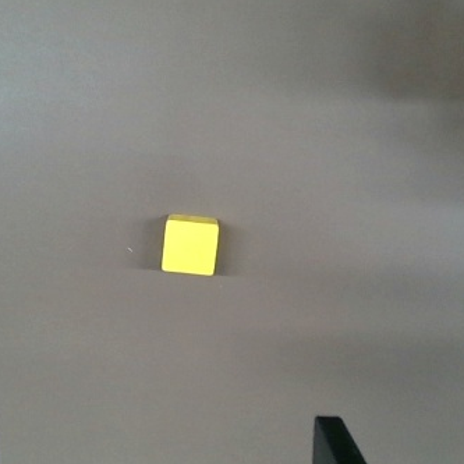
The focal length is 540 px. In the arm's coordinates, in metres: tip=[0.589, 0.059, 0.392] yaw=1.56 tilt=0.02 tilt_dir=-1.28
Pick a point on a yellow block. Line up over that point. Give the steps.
Yellow block: at (190, 237)
Going straight down, the gripper lands at: (188, 252)
Offset right in the image ≈ 0.002 m
Offset up in the image ≈ 0.014 m
Image right, in the arm's axes = (cos(yaw), sin(yaw)) = (cos(1.56), sin(1.56)) = (0.011, 1.000)
Image up, in the arm's axes = (-sin(yaw), cos(yaw)) = (-1.000, 0.011)
Move = offset right × image right + offset up × image up = 0.002 × (0.011, 1.000) + 0.014 × (-1.000, 0.011) = (-0.014, 0.002) m
Target = tip + move = (0.589, 0.059) + (-0.014, 0.002) = (0.575, 0.061) m
Length of the move = √((-0.014)² + 0.002²) = 0.014 m
Lined up to begin with (within 0.02 m)? 0.014 < 0.02, so yes
